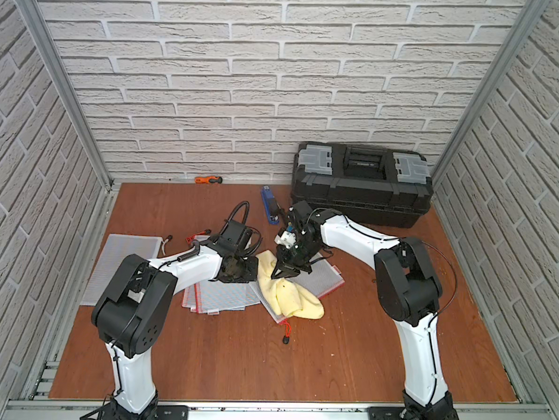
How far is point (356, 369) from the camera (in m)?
0.840
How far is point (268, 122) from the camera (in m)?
1.088
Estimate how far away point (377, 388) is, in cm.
81.3
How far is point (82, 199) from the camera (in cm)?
111.1
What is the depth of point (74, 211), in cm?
106.2
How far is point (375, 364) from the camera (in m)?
0.842
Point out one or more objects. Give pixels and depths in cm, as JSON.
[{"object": "blue tool", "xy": [273, 208], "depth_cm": 108.1}, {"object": "orange black utility knife", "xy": [199, 178], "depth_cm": 124.3}]
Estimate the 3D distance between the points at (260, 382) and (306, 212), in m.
0.425
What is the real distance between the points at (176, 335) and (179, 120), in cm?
64.0
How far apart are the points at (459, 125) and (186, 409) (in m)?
1.117
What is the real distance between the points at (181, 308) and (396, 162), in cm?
76.7
